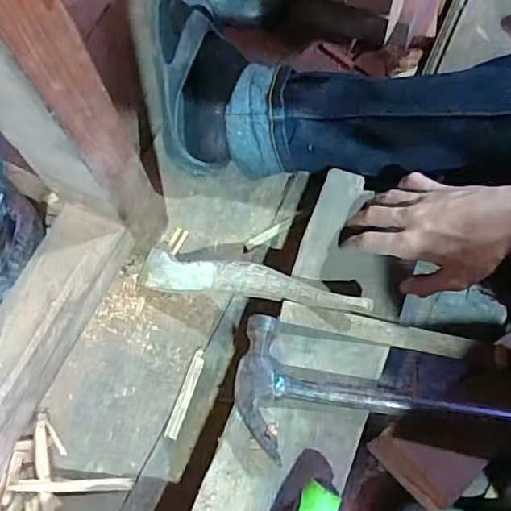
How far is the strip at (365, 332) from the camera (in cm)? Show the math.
Edges: (281, 310), (468, 351)
True size ≈ 17.9 cm
Size in the image = √((468 − 281)² + (351 − 310)²) = 191 px
Focal length ≈ 530 px
Distance = focal length × true size / size in the image = 530 × 17.9 / 191 = 49.7 cm
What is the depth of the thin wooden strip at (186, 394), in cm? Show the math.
Edges: (203, 349), (169, 438)
True size ≈ 10.6 cm
Size in the image = √((203 − 169)² + (438 − 349)²) = 95 px
Distance = focal length × true size / size in the image = 530 × 10.6 / 95 = 59.1 cm
